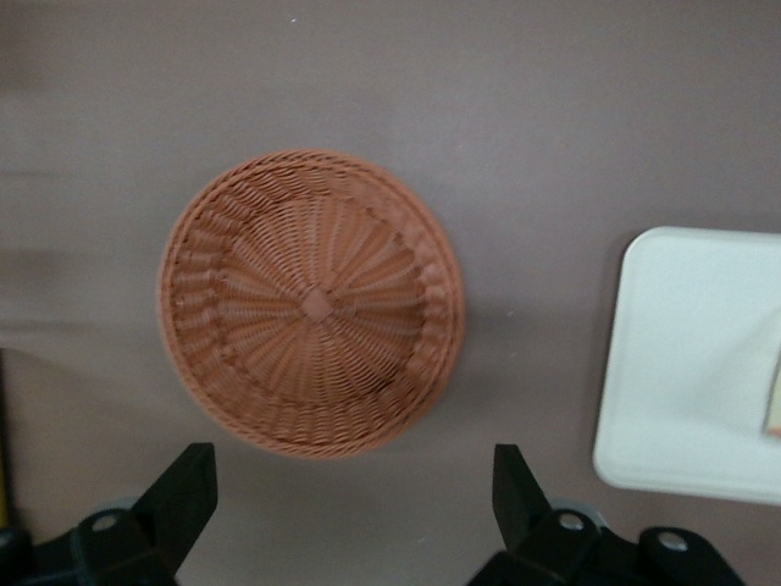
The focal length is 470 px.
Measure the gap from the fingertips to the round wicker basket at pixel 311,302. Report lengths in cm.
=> Approx. 33.1 cm
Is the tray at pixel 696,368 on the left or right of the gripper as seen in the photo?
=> Right
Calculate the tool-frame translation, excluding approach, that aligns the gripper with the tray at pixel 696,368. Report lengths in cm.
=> Right 31.6 cm, down 6.7 cm
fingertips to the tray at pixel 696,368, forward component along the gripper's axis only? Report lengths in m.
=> Approx. 0.298 m
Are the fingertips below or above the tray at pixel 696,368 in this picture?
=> Below
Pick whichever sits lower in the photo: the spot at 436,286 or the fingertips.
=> The fingertips
